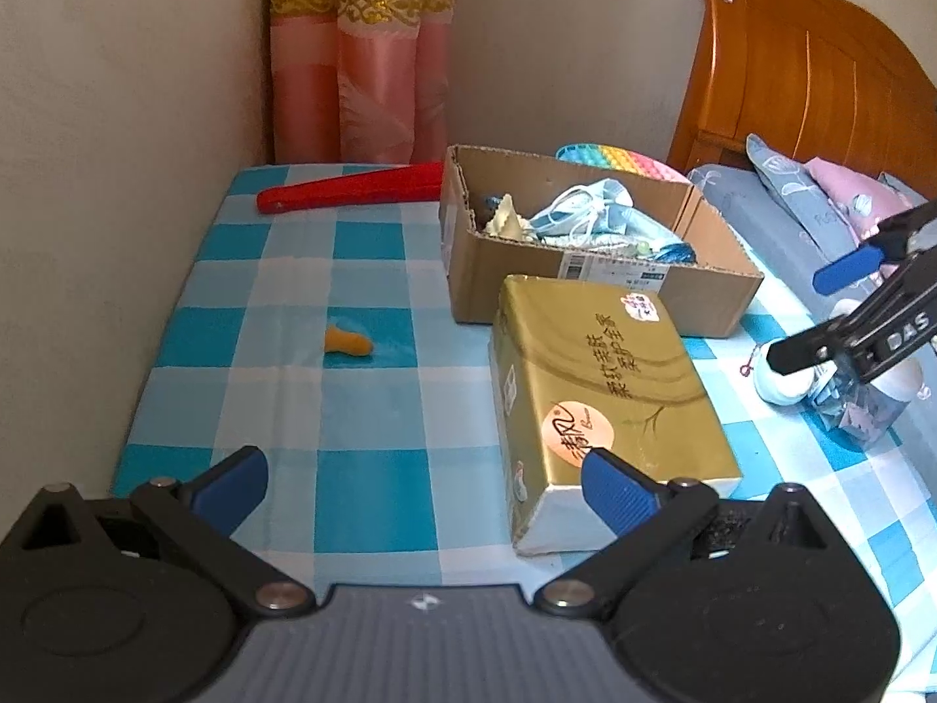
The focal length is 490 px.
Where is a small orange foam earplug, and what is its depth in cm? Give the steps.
Position in the image: (337, 341)
Edges: (325, 338), (372, 344)
Apparent size = √((372 - 325)² + (344 - 338)²) = 47 px
Actual size ≈ 2.8 cm
Depth = focal length · actual size / apparent size = 490 · 2.8 / 47 = 29.2 cm
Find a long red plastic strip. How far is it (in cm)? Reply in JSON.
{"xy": [410, 184], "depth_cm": 43.0}
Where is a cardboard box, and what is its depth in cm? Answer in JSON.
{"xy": [708, 296], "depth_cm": 29.6}
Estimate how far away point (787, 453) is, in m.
0.248
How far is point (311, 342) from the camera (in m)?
0.291
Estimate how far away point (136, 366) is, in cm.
24.5
